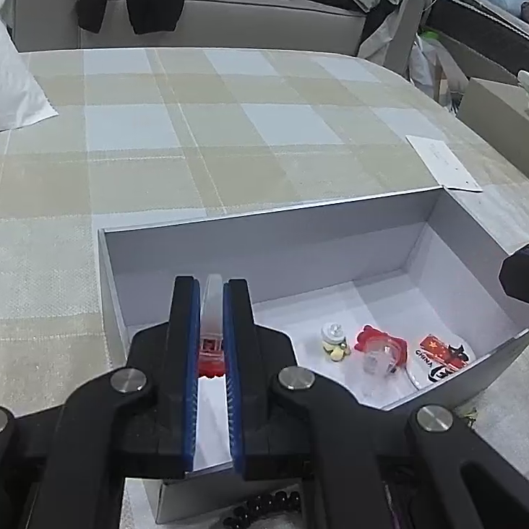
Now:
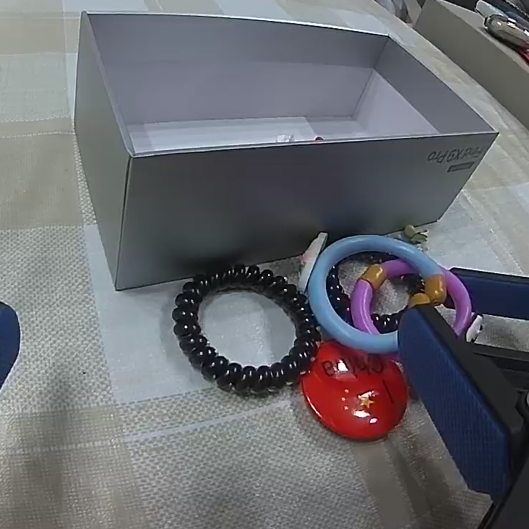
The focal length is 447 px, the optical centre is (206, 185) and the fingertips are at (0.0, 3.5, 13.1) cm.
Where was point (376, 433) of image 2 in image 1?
out of view
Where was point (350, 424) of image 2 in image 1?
out of view
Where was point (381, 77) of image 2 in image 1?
[433, 232]
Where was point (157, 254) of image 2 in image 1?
[198, 493]
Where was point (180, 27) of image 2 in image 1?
[209, 231]
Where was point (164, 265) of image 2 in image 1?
[204, 501]
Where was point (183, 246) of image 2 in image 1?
[222, 491]
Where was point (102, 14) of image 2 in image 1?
[117, 232]
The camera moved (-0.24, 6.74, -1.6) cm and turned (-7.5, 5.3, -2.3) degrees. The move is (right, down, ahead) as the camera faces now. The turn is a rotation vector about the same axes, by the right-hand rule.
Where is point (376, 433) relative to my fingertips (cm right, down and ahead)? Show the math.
Match in image 1: out of view, so can't triangulate
Depth ≈ 12.5 cm
Right of the camera ≈ 5.7 cm
Down from the camera ≈ 8.3 cm
Offset = (right, down, depth) - fingertips = (5.7, 8.3, 12.5) - (0.0, 3.5, 13.1) = (5.7, 4.8, -0.6) cm
Would closing now pinch that exact spot? no
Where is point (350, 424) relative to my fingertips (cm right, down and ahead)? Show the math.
Match in image 1: out of view, so can't triangulate
Depth ≈ 12.7 cm
Right of the camera ≈ 4.8 cm
Down from the camera ≈ 7.9 cm
Offset = (right, down, depth) - fingertips = (4.8, 7.9, 12.7) - (0.0, 3.5, 13.1) = (4.8, 4.4, -0.4) cm
Would closing now pinch that exact spot? no
